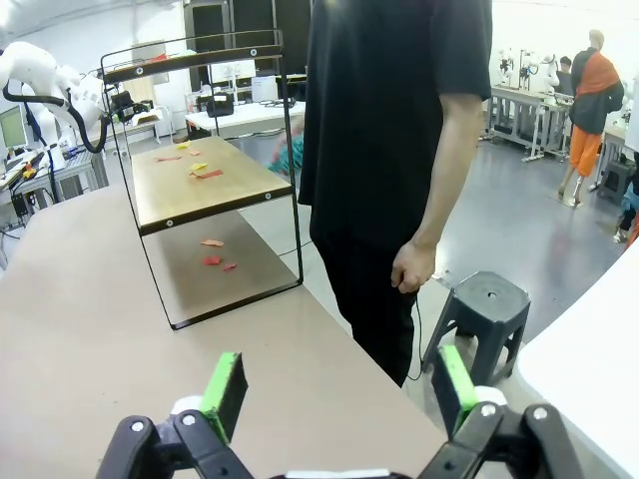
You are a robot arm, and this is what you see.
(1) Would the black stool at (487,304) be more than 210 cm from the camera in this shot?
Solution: No.
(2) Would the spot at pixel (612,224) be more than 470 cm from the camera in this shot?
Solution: No.
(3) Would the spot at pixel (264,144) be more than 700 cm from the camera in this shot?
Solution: No.
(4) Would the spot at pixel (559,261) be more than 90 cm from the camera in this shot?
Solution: Yes.
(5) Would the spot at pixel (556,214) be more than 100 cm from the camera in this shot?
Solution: Yes.
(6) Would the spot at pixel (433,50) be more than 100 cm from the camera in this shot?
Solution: No.
